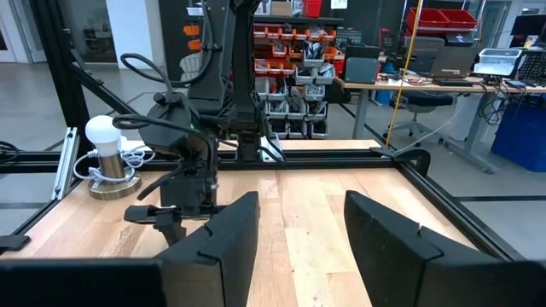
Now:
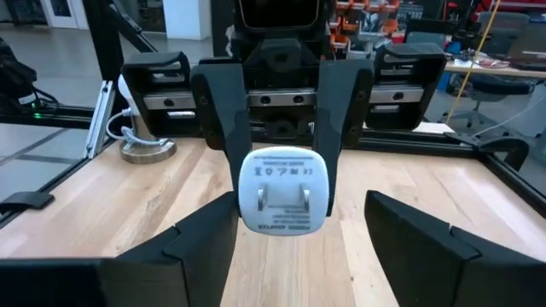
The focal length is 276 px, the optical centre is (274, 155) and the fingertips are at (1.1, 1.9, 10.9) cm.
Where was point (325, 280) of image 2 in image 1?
[272, 273]
